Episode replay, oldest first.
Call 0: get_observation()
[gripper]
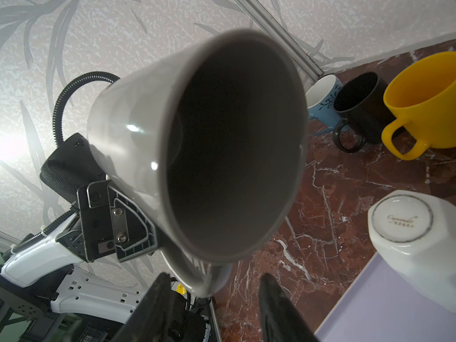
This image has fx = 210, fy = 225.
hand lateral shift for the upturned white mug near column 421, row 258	17.9 cm to the right
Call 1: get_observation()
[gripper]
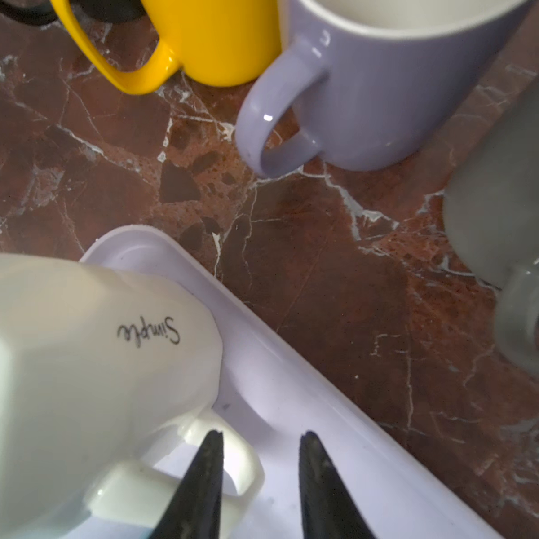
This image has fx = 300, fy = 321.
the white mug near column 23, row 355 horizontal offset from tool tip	4.5 cm to the left
